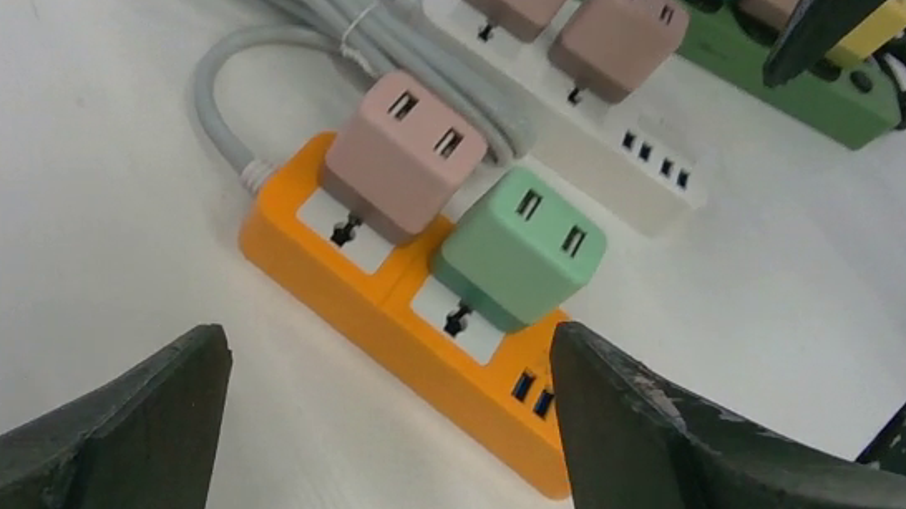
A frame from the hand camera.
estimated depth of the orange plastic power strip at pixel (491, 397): 24 centimetres
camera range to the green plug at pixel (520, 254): 22 centimetres
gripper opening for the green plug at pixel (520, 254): 4 centimetres
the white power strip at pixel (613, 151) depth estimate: 32 centimetres
